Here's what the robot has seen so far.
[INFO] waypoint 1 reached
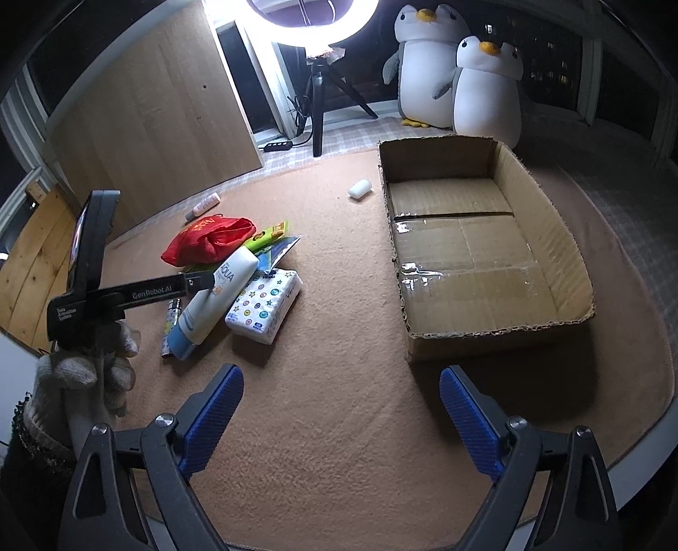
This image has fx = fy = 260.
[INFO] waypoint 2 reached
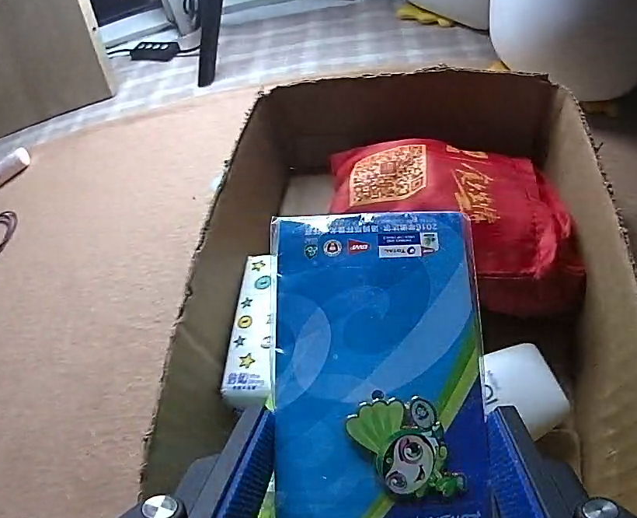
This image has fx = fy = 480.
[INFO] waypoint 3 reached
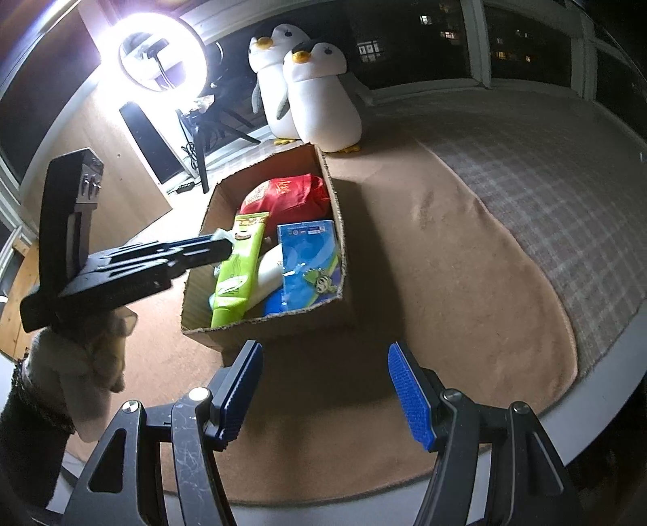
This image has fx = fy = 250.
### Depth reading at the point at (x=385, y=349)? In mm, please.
About 217 mm

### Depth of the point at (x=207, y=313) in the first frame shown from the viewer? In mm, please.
About 253 mm

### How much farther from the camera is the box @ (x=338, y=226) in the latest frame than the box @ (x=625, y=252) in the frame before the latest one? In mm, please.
79 mm

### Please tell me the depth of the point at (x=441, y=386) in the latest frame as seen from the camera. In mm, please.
About 80 mm

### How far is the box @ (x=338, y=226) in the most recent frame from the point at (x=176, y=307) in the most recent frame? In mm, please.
About 272 mm

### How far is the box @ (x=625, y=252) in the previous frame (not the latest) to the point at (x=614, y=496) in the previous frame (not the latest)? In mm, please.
About 96 mm

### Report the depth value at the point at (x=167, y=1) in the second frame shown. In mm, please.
About 475 mm

